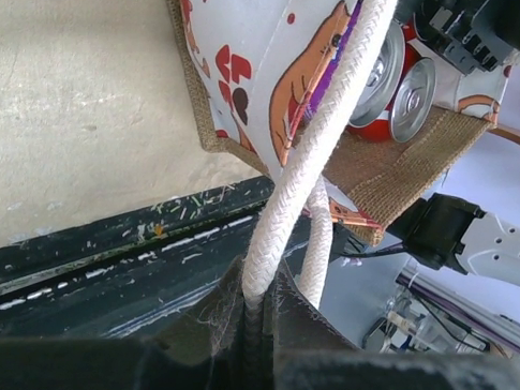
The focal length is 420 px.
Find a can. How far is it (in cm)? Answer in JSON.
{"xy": [413, 99], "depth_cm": 25.9}
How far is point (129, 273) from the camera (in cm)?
30.4
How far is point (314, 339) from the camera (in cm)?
3.3
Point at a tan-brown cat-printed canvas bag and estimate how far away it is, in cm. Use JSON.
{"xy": [263, 2], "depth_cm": 14.6}
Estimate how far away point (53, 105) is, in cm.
21.3
